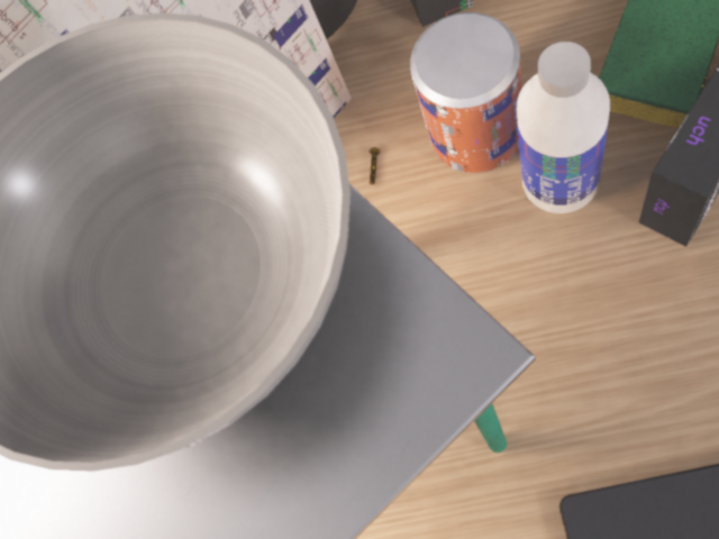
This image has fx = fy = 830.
Looking at the bowl at (x=123, y=243) and the can at (x=469, y=90), what sits nearer the lens is the bowl.
The depth of the bottle at (x=562, y=129) is 51 centimeters.
Between the surface at (x=502, y=38) and the surface at (x=257, y=317), the greater distance from the camera belongs to the surface at (x=502, y=38).
